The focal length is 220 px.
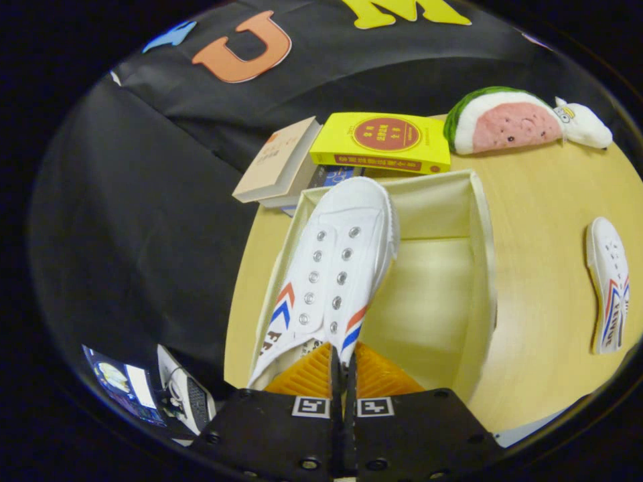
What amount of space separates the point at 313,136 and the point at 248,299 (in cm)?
46.3

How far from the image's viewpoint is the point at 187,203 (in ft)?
2.261

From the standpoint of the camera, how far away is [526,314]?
0.558ft

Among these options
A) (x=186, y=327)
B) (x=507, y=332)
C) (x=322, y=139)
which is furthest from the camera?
(x=186, y=327)

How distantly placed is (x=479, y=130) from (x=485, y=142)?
0.031m

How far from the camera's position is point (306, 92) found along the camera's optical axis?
0.468m

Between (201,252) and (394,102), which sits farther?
(201,252)

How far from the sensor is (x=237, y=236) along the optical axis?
2.780ft

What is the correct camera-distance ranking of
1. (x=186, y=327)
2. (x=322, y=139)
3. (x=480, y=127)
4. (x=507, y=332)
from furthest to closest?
(x=186, y=327)
(x=322, y=139)
(x=480, y=127)
(x=507, y=332)

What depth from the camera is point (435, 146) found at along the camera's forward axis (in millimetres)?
335

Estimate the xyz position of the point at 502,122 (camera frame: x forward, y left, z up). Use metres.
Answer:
(0.217, -0.310, 0.255)

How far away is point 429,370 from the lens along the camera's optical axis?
8.09 inches

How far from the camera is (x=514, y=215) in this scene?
24.8 centimetres

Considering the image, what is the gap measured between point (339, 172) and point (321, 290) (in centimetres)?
37.0

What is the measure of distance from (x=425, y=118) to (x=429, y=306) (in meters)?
0.452

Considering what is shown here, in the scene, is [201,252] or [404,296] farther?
[201,252]

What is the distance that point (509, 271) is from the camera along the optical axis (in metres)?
0.218

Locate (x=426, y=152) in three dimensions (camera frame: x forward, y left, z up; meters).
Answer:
(0.335, -0.188, 0.191)

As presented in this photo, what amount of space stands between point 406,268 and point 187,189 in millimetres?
794

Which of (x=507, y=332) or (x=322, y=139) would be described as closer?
(x=507, y=332)

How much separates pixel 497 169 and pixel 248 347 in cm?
66.7

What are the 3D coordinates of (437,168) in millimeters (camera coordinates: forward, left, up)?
(333, -208, 156)

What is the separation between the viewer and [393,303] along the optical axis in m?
0.285
